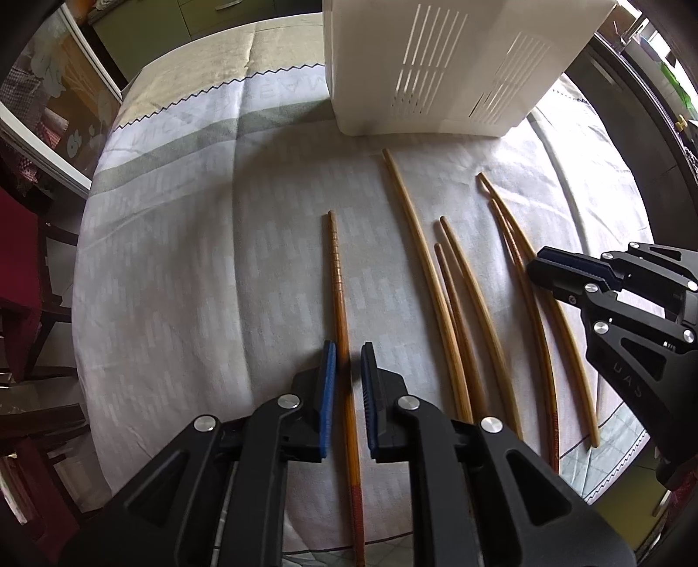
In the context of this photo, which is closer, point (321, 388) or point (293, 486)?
point (321, 388)

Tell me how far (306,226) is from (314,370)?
7.5 cm

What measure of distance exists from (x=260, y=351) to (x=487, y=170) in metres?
0.18

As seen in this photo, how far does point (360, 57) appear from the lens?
8.7 centimetres

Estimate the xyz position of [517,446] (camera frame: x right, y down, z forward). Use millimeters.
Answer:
(47, 44, 53)

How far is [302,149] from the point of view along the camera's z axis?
0.15m

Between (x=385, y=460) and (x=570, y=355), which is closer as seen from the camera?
(x=385, y=460)

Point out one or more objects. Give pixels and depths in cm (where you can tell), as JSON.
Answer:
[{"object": "white slotted utensil holder", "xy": [454, 66]}, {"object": "red-tipped ridged chopstick", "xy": [338, 279], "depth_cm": 13.4}]

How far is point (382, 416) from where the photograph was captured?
7.6 cm

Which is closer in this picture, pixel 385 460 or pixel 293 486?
pixel 385 460

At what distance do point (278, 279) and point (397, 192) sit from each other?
0.08 m

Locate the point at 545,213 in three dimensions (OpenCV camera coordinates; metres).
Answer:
(0.143, -0.052, 0.149)

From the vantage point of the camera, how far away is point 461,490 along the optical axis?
0.143 feet

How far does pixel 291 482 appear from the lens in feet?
0.38

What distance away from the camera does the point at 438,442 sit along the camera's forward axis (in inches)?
2.38

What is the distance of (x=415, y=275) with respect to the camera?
5.40 inches

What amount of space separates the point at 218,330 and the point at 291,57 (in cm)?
22.4

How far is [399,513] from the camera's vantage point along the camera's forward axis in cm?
11.4
